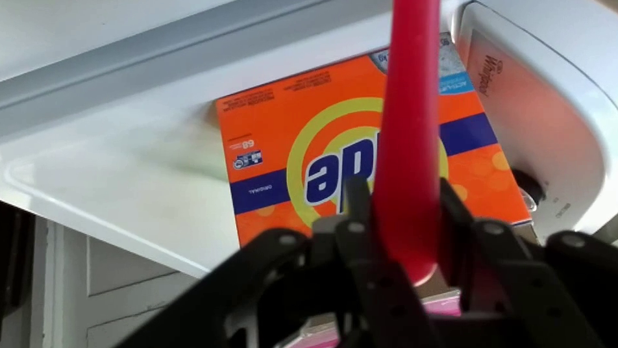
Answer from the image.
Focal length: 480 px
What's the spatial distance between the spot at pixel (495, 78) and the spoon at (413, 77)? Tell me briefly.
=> approx 11.8 inches
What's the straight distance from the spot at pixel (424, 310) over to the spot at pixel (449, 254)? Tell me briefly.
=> approx 2.2 inches
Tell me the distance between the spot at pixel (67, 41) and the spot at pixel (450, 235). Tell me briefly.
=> Estimated: 12.3 inches.
